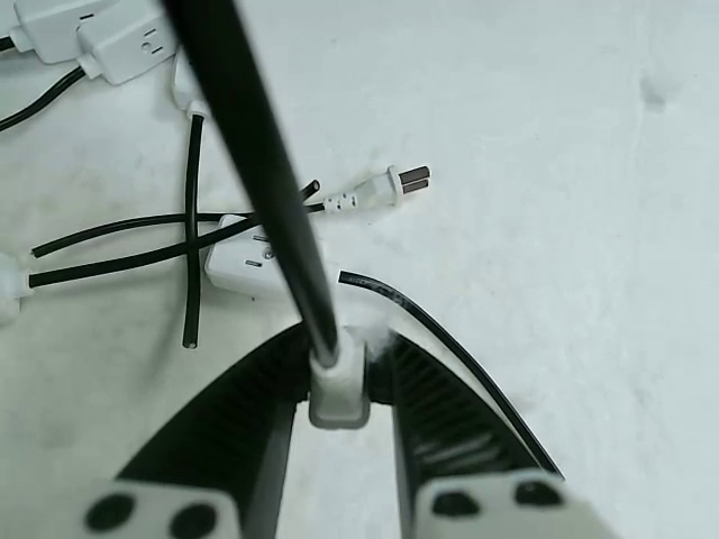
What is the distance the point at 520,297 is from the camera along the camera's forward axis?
0.237 meters

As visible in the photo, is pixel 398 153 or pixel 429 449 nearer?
pixel 429 449

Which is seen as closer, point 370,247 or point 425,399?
point 425,399

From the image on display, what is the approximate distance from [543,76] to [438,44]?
62 millimetres

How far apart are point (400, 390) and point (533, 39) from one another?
26.4 centimetres

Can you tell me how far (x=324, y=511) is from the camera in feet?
0.642

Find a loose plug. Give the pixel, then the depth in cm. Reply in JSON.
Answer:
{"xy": [387, 188], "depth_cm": 23.9}

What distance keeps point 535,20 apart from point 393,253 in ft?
0.585

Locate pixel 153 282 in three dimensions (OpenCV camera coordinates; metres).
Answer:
(-0.095, 0.006, 0.222)

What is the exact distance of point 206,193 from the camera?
24.1 cm

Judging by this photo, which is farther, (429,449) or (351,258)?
(351,258)

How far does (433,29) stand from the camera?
29.3 cm

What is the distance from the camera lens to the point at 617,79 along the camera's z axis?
293mm

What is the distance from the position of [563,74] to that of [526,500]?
0.273 meters

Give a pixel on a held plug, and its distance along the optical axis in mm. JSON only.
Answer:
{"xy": [336, 393], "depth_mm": 117}

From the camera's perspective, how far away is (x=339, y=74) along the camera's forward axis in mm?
275

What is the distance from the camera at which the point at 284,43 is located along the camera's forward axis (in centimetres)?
27.9

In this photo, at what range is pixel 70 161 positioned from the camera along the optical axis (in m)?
0.240

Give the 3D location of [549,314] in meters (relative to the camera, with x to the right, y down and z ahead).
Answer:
(0.084, 0.021, 0.235)
